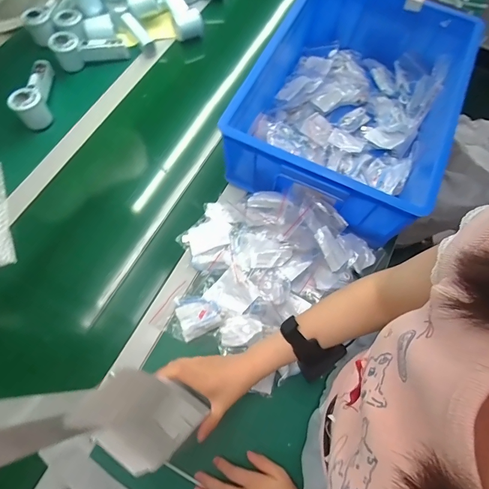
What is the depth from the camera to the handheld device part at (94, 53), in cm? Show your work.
Opposite edges: (47, 43), (129, 58)
Physical size across the view ~ 18.5 cm
Apparent size = sqrt((129 - 47)**2 + (58 - 43)**2) = 83 px
Focal length ~ 340 px
Distance = focal length * physical size / apparent size = 340 * 18.5 / 83 = 75.8 cm
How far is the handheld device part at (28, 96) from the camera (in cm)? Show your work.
Opposite edges: (36, 60), (36, 131)
Physical size across the view ~ 14.7 cm
Apparent size = 131 - 60 = 71 px
Distance = focal length * physical size / apparent size = 340 * 14.7 / 71 = 70.4 cm
